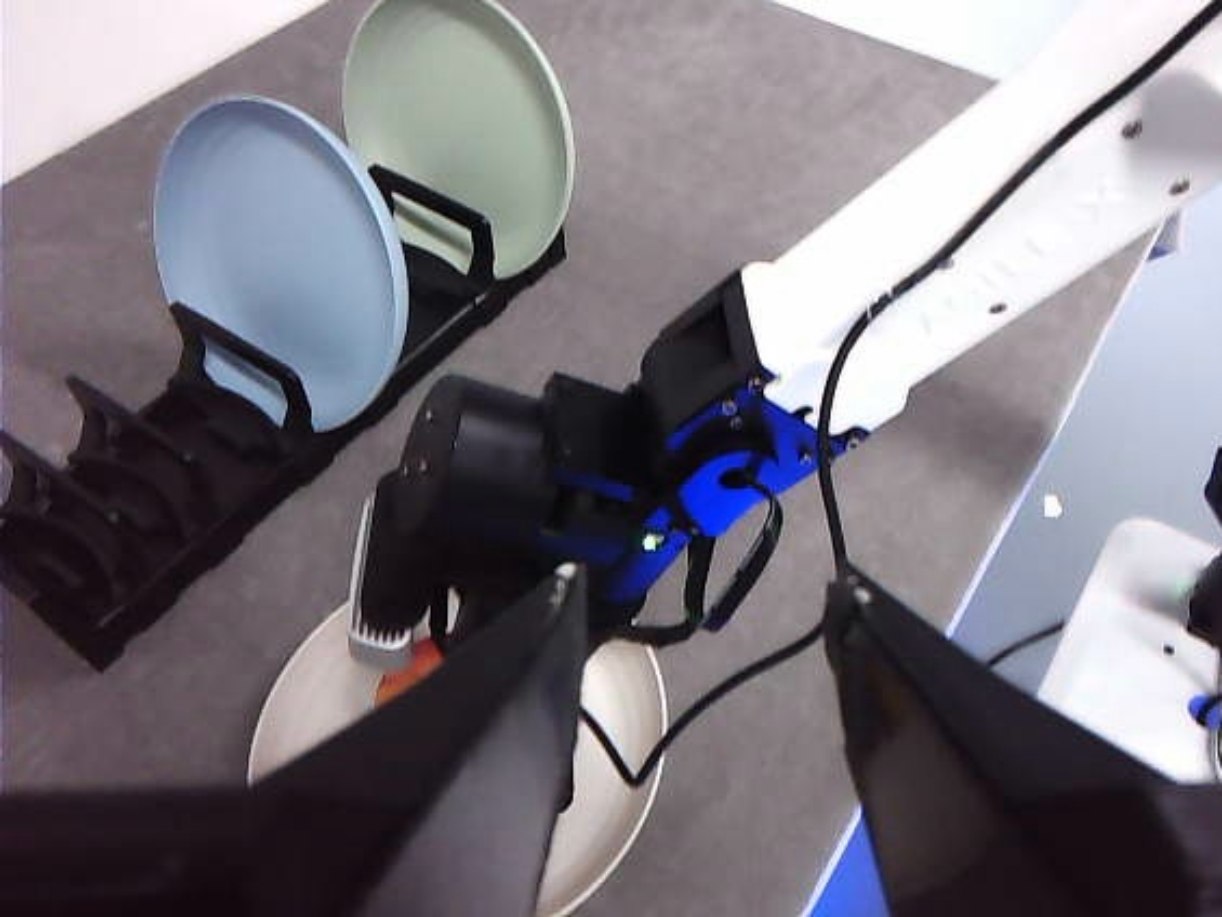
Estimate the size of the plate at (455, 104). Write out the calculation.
Physical size ≈ 19.1 cm
Edge pixels: (362, 23), (569, 200)
Size in the image = √((569 - 362)² + (200 - 23)²) = 272 px
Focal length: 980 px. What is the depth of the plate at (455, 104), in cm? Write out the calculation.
Depth = focal length × physical size / size in the image = 980 × 19.1 / 272 = 68.8 cm
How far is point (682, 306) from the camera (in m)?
0.728
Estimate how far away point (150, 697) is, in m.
0.525
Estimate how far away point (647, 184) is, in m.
0.818
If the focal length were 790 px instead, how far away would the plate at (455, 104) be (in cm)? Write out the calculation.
Depth = focal length × physical size / size in the image = 790 × 19.1 / 272 = 55.5 cm
